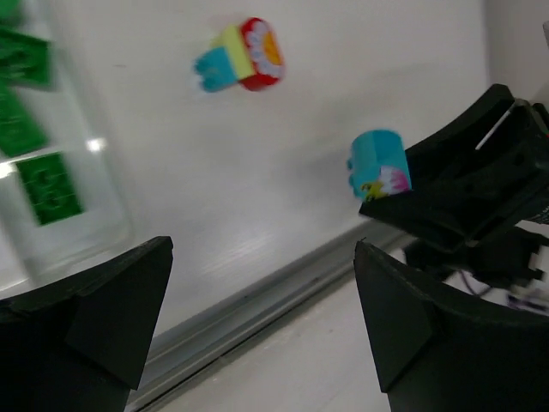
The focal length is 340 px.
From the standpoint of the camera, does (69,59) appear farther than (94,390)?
Yes

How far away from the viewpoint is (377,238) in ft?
1.66

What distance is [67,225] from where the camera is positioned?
266 mm

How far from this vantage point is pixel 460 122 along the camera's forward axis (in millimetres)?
251

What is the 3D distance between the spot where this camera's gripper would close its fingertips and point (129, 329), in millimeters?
62

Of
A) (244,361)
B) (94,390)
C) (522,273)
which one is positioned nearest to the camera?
(94,390)

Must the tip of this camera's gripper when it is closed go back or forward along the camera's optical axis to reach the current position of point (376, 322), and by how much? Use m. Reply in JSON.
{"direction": "back", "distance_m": 0.033}

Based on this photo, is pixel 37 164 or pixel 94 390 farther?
pixel 37 164

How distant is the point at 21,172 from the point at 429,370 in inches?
10.56

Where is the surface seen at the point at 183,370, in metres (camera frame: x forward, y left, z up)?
(0.344, 0.094, -0.165)

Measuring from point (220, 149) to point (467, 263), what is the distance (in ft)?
1.35

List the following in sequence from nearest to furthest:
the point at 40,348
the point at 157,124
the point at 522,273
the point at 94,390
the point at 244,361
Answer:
the point at 40,348, the point at 94,390, the point at 157,124, the point at 244,361, the point at 522,273

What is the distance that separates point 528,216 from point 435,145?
0.266 feet

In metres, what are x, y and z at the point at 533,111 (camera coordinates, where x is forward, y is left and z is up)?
(0.220, -0.171, 0.065)

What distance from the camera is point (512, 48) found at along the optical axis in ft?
2.10

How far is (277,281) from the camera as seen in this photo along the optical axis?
1.329ft

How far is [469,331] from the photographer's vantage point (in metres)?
0.06

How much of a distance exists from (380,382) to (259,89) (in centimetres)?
30.9

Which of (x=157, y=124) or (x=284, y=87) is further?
(x=284, y=87)

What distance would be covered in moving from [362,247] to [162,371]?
28.3 cm

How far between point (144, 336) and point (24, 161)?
0.596 ft

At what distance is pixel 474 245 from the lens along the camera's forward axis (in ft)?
0.85

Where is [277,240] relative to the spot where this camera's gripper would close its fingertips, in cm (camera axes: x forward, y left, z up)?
(23.9, -1.0, -2.0)

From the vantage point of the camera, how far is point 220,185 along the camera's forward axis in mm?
343

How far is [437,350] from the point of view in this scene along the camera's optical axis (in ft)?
0.24

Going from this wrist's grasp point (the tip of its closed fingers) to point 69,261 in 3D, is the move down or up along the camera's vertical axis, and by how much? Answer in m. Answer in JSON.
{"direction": "down", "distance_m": 0.025}

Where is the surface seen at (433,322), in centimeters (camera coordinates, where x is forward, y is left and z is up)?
(7.5, -3.6, -2.5)
